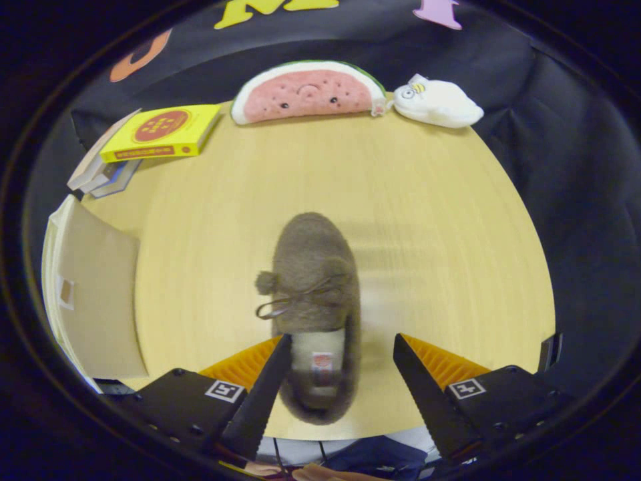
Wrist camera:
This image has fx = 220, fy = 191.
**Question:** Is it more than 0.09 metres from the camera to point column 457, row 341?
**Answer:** yes

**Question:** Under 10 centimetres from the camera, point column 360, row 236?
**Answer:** no

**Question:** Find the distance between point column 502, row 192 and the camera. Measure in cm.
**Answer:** The depth is 29.6 centimetres.

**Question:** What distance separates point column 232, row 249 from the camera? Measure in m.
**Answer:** It's roughly 0.264 metres from the lens.

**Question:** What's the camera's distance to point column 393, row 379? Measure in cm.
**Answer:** About 18.9 centimetres from the camera.

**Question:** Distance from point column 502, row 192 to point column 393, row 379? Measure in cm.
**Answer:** Around 41.6 centimetres, point to point.

